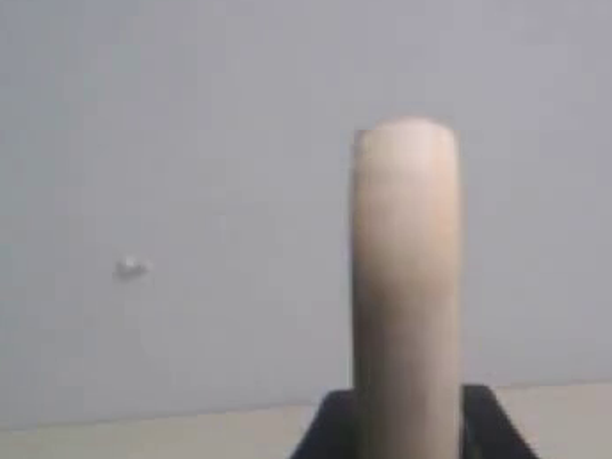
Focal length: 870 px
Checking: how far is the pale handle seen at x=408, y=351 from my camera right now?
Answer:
8.1 cm
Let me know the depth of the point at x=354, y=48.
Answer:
51.0 cm
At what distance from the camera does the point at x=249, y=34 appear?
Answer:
53.4 cm
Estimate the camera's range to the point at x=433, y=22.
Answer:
48.4 cm
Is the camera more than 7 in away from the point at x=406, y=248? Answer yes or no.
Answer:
no
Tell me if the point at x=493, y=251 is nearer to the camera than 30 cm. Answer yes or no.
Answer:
no
